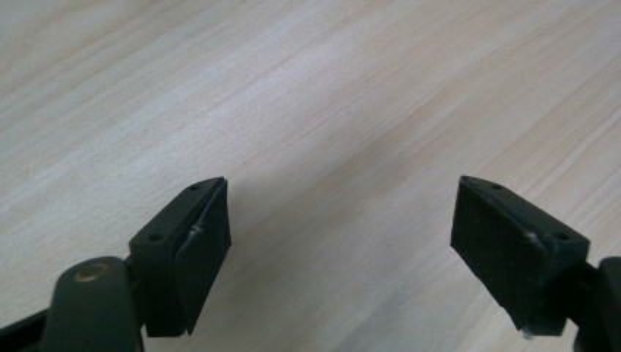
the point at [35, 145] depth estimate: 10.4 cm.
the point at [31, 242] depth estimate: 10.3 cm.
the point at [601, 192] depth estimate: 15.9 cm.
the point at [300, 241] depth estimate: 12.3 cm.
the point at [463, 69] depth estimate: 14.3 cm.
the point at [525, 257] depth estimate: 7.0 cm.
the point at [551, 223] depth (from camera): 7.0 cm.
